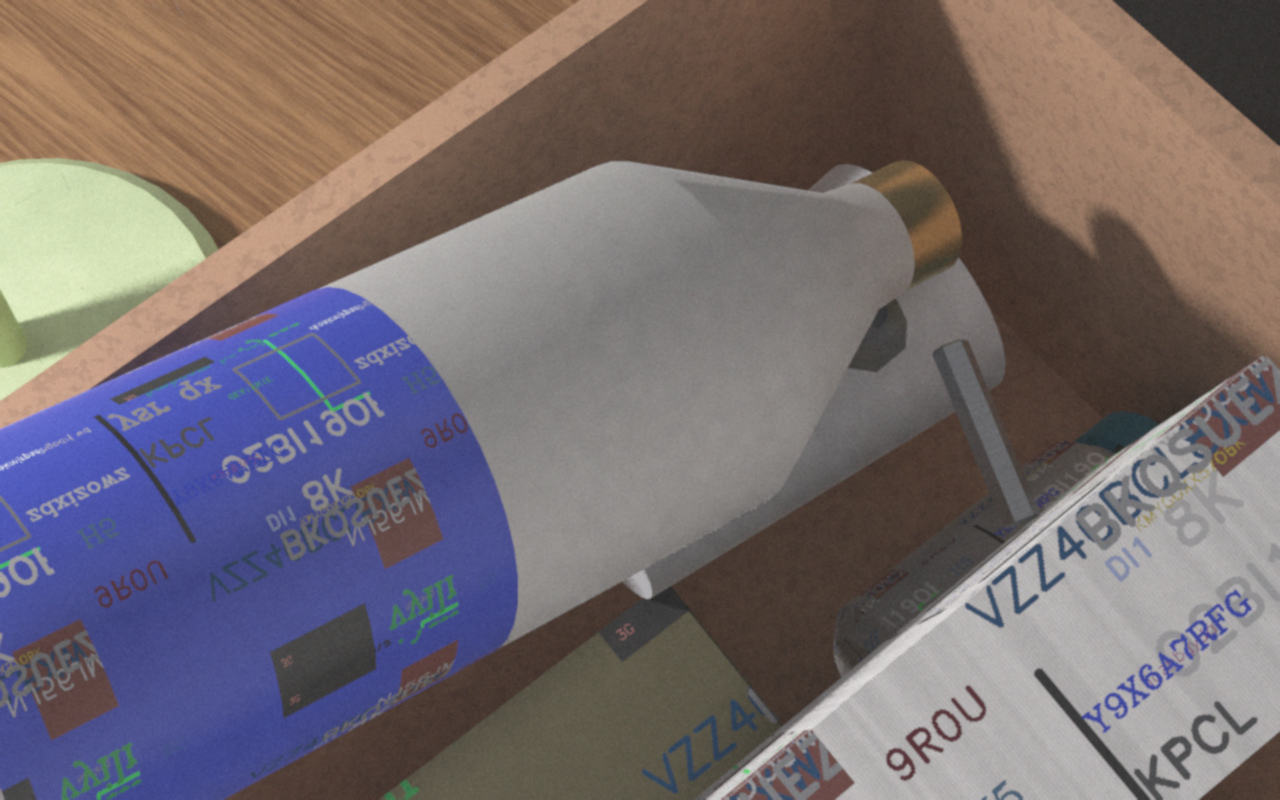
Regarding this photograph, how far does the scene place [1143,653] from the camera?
42.4cm

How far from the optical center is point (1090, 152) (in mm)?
629

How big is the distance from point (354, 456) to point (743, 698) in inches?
7.37

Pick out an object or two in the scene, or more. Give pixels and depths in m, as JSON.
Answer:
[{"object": "bottle", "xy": [420, 465], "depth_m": 0.500}]

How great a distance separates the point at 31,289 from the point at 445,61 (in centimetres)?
15.3

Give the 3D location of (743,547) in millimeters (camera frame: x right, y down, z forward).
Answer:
(30, 43, 722)

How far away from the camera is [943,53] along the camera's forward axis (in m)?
0.67

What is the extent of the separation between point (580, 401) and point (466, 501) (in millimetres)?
34

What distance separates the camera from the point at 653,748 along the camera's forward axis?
0.64 meters

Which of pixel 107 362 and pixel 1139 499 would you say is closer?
pixel 1139 499

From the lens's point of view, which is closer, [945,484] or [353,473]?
[353,473]

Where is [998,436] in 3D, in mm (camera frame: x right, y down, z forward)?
(85, 9, 590)

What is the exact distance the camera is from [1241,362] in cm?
63.2

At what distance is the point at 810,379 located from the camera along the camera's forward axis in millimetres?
557

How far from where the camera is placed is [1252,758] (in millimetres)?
679

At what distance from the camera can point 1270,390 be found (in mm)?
429

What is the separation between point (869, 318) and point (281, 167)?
27.6 cm

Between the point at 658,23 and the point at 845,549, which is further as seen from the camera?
the point at 845,549
